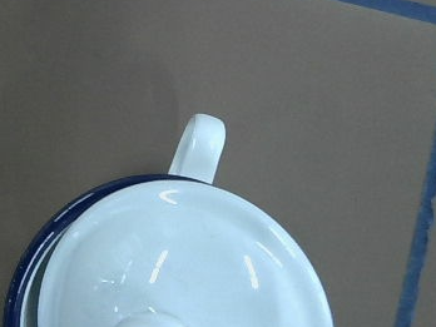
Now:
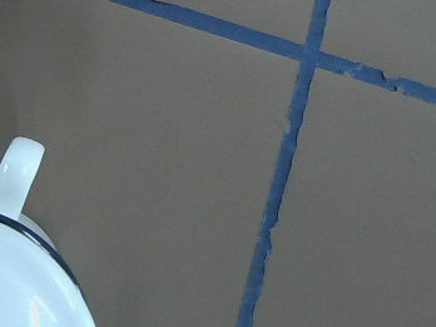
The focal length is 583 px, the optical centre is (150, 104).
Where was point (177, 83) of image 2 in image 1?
[329, 58]
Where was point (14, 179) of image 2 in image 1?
[205, 152]
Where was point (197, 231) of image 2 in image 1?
[357, 203]
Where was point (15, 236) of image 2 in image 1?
[229, 206]
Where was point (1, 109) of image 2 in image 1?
[163, 92]
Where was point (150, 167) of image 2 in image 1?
[308, 142]
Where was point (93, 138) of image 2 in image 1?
[250, 116]
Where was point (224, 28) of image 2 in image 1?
[374, 0]
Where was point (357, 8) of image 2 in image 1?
out of view
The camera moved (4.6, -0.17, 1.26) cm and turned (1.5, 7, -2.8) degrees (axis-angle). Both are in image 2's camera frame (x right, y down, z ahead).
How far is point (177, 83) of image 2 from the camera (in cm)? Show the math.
Same point in image 1: (329, 58)
Lens distortion: small
Without the rotation = (329, 58) rotated by (-1.5, -7, 2.8) degrees = (255, 81)
Shift in x = 255 − 177 = 78 px
Pixels from centre = 255 − 150 = 105 px
Depth = (focal length × move right − pixels from centre × move ahead) / shift = (583 × 4.6 − 105 × 1.26) / 78 = (2681.8 − 132.3) / 78 = 2549.5 / 78 = 32.7 cm
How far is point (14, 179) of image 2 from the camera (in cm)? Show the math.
Same point in image 1: (205, 152)
Lens distortion: small
Without the rotation = (205, 152) rotated by (-1.5, -7, 2.8) degrees = (131, 168)
Shift in x = 131 − 14 = 117 px
Pixels from centre = 131 − 150 = -19 px
Depth = (focal length × move right − pixels from centre × move ahead) / shift = (583 × 4.6 − (-19) × 1.26) / 117 = (2681.8 − (-23.94)) / 117 = 2705.74 / 117 = 23.1 cm
